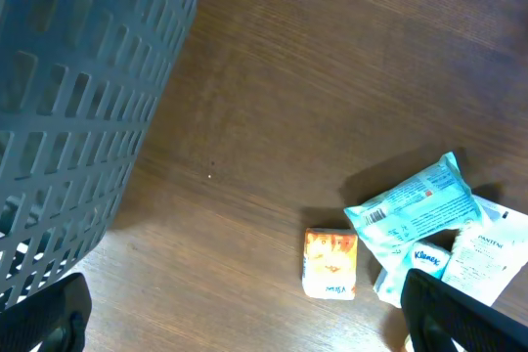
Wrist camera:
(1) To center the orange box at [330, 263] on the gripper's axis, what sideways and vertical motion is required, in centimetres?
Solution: 8.8 centimetres right, then 16.4 centimetres down
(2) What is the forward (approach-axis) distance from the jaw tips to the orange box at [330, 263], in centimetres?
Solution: 19.8 centimetres
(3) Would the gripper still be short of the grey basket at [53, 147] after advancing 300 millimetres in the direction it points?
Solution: No
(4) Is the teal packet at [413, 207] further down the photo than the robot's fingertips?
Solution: No
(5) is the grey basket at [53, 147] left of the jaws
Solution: Yes
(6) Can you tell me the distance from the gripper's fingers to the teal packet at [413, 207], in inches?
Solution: 11.1 inches
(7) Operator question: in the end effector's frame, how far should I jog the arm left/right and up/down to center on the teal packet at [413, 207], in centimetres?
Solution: 16.7 centimetres right, then 9.7 centimetres down
